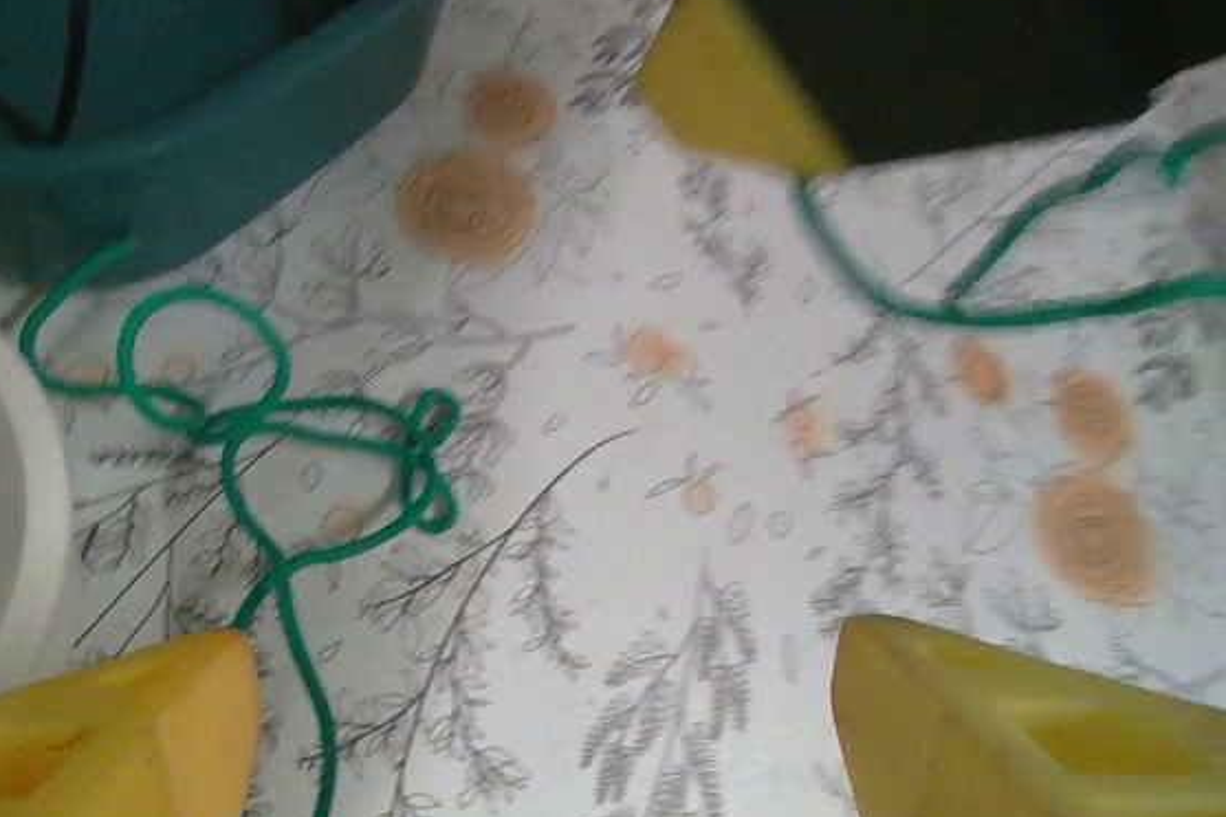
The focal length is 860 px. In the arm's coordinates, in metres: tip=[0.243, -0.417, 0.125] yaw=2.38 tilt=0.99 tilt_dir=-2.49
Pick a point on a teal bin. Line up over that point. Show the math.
Teal bin: pixel (225, 89)
Where the gripper would land: (438, 751)
Error right in the image ≈ -0.053 m
Error up in the image ≈ 0.108 m
Image right, in the arm's axes = (cos(yaw), sin(yaw)) = (cos(2.38), sin(2.38)) = (-0.724, 0.690)
Image up, in the arm's axes = (-sin(yaw), cos(yaw)) = (-0.690, -0.724)
Move = error right × image right + error up × image up = -0.053 × (-0.724, 0.690) + 0.108 × (-0.690, -0.724) = (-0.036, -0.115) m
New position = tip + move = (0.243, -0.417) + (-0.036, -0.115) = (0.207, -0.532) m
Length of the move = √((-0.036)² + (-0.115)²) = 0.121 m
Lined up before the move (within 0.02 m)? 0.121 ≥ 0.02, so no
